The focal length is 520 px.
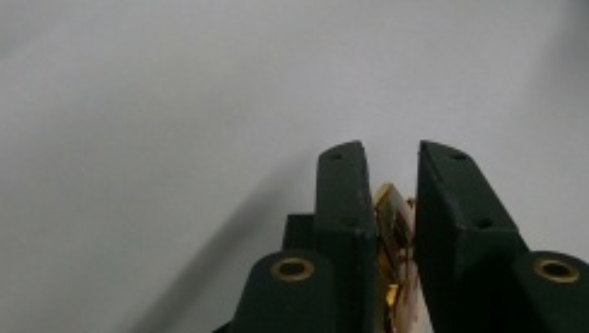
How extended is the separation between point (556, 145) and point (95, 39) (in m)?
0.133

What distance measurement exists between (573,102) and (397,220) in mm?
99

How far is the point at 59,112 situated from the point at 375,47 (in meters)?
0.088

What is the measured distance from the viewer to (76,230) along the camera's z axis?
0.109 m

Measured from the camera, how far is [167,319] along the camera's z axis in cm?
10.4

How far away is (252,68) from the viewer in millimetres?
142

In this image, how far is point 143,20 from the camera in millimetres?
143

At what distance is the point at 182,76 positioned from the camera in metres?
0.136

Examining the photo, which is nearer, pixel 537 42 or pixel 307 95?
pixel 307 95

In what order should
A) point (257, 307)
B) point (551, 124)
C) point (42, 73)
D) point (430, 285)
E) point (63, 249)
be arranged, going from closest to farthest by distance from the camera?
point (257, 307), point (430, 285), point (63, 249), point (42, 73), point (551, 124)

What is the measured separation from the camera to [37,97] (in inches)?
4.87

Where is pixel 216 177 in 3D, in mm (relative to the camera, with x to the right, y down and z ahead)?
(-18, 2, 122)

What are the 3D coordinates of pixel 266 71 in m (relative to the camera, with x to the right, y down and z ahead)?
(-0.007, -0.026, 0.142)

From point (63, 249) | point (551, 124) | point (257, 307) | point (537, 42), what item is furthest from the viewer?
point (537, 42)

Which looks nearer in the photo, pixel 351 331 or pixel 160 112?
pixel 351 331

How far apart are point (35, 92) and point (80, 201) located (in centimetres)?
3.1

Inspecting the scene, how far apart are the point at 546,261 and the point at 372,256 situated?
23 mm

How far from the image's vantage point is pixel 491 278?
0.072 meters

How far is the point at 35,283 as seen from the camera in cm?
10.2

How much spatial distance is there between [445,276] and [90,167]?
79 mm

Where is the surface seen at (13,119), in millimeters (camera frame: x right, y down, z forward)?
(-61, -10, 120)

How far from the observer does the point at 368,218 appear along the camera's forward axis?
7.7 centimetres

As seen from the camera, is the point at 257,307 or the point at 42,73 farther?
the point at 42,73
